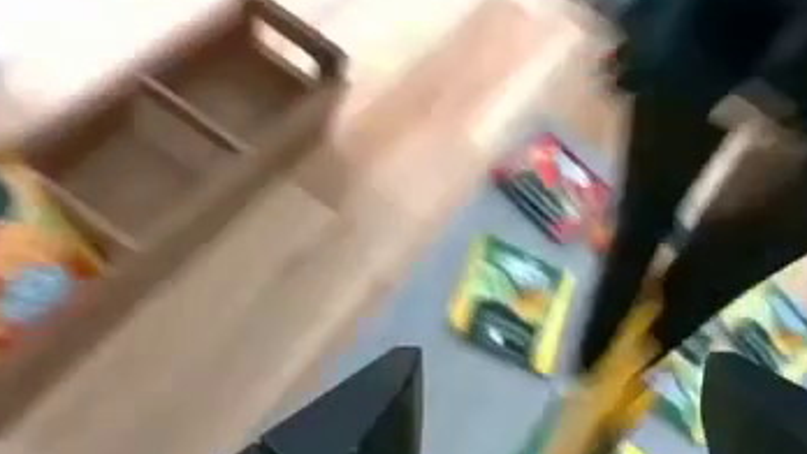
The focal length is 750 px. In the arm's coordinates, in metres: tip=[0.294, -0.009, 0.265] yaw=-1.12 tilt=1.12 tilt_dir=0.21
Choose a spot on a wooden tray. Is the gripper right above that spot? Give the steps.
Wooden tray: pixel (89, 232)
Going straight down, the gripper lands: below the image
Error right in the image ≈ -0.113 m
Error up in the image ≈ 0.163 m
Image right, in the arm's axes = (cos(yaw), sin(yaw)) = (cos(-1.12), sin(-1.12)) = (0.436, -0.900)
Image up, in the arm's axes = (-sin(yaw), cos(yaw)) = (0.900, 0.436)
Move = error right × image right + error up × image up = -0.113 × (0.436, -0.900) + 0.163 × (0.900, 0.436) = (0.097, 0.173) m
Target = tip + move = (0.294, -0.009) + (0.097, 0.173) = (0.391, 0.164) m
Length of the move = √(0.097² + 0.173²) = 0.198 m
Lined up (within 0.02 m)? 0.198 ≥ 0.02, so no
